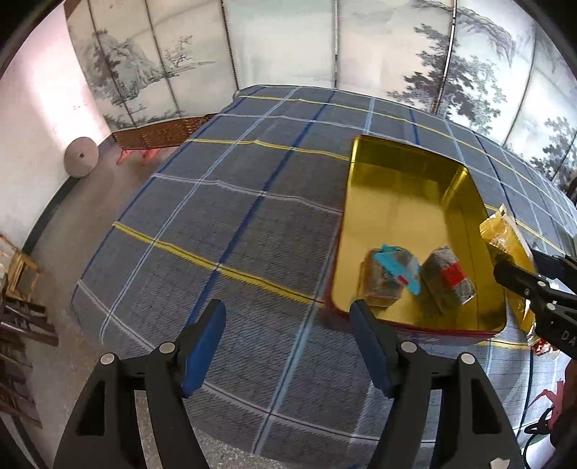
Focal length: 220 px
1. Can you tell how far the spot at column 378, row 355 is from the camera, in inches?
2.9
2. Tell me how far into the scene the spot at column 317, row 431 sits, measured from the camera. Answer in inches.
5.2
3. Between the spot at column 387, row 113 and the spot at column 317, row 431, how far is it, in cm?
56.1
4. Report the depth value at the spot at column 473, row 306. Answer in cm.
17.1
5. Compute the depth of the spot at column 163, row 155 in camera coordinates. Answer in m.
1.513
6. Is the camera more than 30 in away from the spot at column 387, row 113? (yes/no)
No
